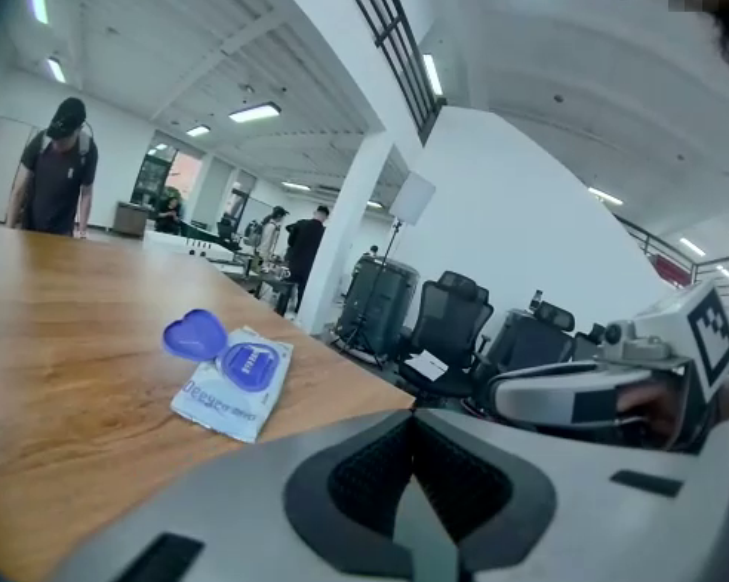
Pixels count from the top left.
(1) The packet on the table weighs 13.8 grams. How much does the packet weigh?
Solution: The packet weighs 13.8 grams.
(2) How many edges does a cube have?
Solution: Twelve edges
(3) Camera-to-surface at (584,224) range? (Unit: feet)
Solution: Somewhere near 6.2 feet.
(4) Camera-to-surface at (455,391) range? (Unit: feet)
Solution: It's roughly 4.0 feet from the lens.
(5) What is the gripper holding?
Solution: Nothing
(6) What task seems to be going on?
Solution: Possibly handling small items on a table
(7) Is the surface at (427,336) at less than 8 feet from the camera? Reply YES or NO.
Solution: YES
(8) Depth-wise, the pack at (233,388) or the surface at (427,256): which comes first?
Solution: The closer one is the pack at (233,388).
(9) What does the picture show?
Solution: A gripper's view of a wooden table with an open purple heart-shaped case on a light-coloured packet, in a large room with office chairs and several people in the background.
